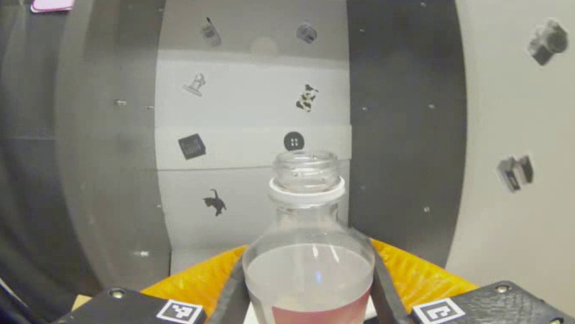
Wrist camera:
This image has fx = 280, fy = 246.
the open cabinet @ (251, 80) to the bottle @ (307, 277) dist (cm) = 42.1
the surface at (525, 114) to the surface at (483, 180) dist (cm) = 10.0
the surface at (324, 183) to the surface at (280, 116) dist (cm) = 39.6
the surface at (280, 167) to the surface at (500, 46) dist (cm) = 28.1
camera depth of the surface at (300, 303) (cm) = 10.3
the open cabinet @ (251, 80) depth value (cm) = 45.8
